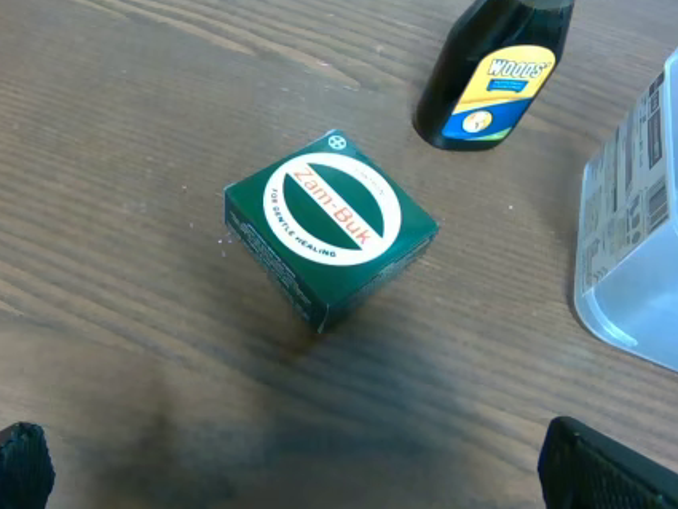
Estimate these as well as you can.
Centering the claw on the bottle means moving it 0.094m to the right and 0.055m up.
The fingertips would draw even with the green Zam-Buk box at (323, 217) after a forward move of 0.123m.
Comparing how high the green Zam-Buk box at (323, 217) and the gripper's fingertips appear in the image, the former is higher.
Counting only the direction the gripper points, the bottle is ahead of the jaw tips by 0.168m.
